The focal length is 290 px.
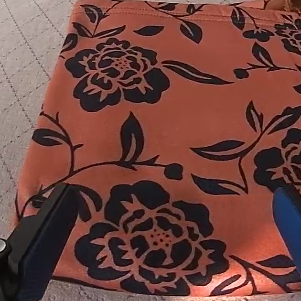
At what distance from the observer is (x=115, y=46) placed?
0.717 feet

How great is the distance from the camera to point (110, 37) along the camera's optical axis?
225 millimetres

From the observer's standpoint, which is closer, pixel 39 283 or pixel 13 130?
pixel 39 283

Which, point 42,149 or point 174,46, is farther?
point 174,46

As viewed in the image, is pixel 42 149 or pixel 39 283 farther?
pixel 42 149

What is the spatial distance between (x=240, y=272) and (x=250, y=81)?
13.0cm

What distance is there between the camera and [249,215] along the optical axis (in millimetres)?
148

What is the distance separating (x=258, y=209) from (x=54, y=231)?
10.5 centimetres

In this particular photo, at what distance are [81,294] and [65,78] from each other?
0.478 ft

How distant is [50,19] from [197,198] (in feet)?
0.836

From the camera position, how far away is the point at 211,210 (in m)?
0.153

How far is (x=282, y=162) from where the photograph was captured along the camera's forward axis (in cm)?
16.3

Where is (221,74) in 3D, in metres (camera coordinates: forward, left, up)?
(0.201, -0.050, 0.054)

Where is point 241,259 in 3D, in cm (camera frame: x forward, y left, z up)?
(13.7, -4.4, -5.6)

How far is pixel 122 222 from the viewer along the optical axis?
15.3cm

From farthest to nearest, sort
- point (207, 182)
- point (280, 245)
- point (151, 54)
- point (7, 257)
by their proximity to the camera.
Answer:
1. point (151, 54)
2. point (207, 182)
3. point (280, 245)
4. point (7, 257)

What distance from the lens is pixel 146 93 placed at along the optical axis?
0.193m

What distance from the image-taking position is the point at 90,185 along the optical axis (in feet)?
0.534

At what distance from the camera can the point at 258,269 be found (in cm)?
13.3

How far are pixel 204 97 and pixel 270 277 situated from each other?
12.0 cm

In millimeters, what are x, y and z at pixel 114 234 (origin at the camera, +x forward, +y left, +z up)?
(150, 19, -44)

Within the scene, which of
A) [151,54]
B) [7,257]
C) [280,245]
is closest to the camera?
[7,257]

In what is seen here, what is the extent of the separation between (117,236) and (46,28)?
23.9 centimetres
